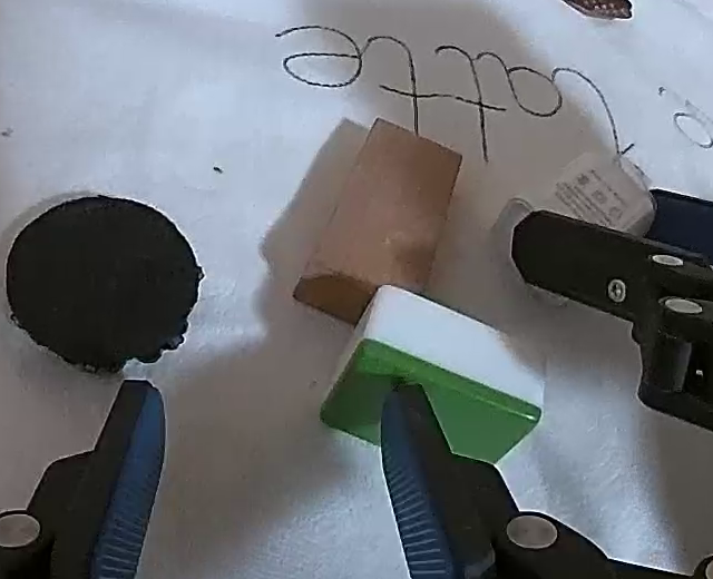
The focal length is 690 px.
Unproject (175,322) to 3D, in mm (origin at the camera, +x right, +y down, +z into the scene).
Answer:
(-37, 7, 139)

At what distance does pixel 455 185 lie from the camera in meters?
0.198

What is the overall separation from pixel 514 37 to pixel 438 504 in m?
0.214

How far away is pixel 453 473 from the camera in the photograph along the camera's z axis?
95mm

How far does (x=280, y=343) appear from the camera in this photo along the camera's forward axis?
152 millimetres

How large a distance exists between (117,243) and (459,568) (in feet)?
0.331

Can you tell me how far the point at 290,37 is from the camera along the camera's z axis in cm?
21.3

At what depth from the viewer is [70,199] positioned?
0.510 ft

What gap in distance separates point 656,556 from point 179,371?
12.2cm

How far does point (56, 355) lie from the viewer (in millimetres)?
133

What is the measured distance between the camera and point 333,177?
184 millimetres

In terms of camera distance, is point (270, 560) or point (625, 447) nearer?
point (270, 560)

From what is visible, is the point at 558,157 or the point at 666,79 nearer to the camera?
the point at 558,157

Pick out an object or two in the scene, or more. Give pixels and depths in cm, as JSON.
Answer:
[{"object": "green-and-white block", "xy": [435, 374], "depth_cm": 12.6}, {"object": "black disc", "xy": [103, 277], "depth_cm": 13.6}]

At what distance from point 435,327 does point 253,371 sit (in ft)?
0.133

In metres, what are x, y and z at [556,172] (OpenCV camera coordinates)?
(0.066, -0.037, 0.215)

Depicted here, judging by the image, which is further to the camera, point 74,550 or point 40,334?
point 40,334

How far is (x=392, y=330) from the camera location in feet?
0.425
